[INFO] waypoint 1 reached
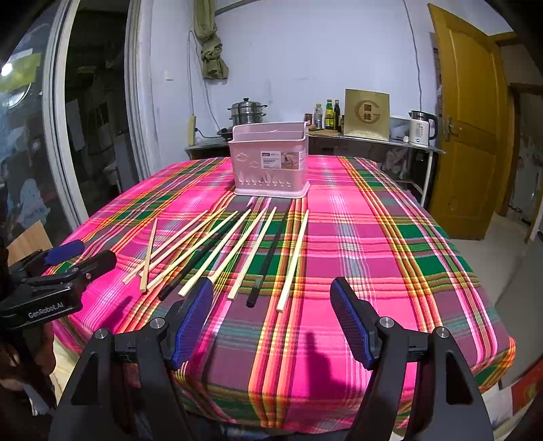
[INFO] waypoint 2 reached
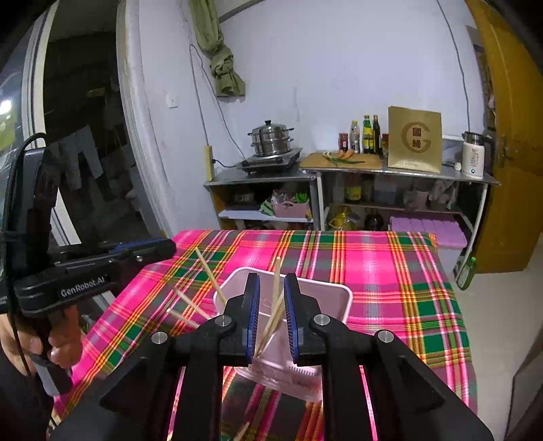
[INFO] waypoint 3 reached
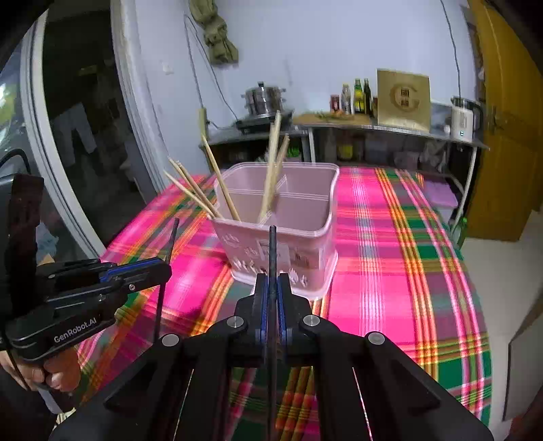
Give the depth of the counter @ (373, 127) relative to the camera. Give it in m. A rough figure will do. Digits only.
0.88
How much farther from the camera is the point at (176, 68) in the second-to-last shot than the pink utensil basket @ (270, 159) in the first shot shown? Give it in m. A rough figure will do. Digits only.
0.56
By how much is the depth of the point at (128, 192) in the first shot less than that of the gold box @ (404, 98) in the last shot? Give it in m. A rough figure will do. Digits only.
0.20
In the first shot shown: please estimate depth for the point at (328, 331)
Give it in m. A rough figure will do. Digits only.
0.16
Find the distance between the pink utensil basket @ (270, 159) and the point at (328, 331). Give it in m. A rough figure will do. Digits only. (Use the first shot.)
0.30
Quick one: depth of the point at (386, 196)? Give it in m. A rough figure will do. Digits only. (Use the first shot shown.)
0.38
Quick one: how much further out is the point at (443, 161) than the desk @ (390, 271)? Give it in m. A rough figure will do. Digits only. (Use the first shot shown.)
0.84
